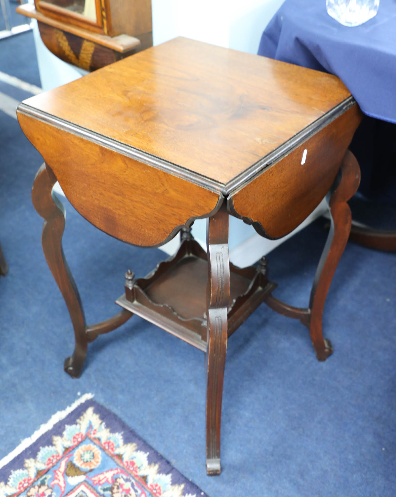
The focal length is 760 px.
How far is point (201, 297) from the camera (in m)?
1.774
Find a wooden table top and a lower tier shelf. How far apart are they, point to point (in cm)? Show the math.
Wooden table top: pixel (195, 107), depth: about 140.9 cm
Lower tier shelf: pixel (188, 293), depth: about 178.5 cm
Difference in the image plane: about 36.8 cm
Depth difference = 178.5 - 140.9 = 37.6 cm
Straight-line distance = sqrt(difference in the image plane^2 + depth difference^2) = sqrt(36.8^2 + 37.6^2) = 52.6 cm
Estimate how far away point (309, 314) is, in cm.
181.4
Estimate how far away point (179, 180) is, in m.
1.253
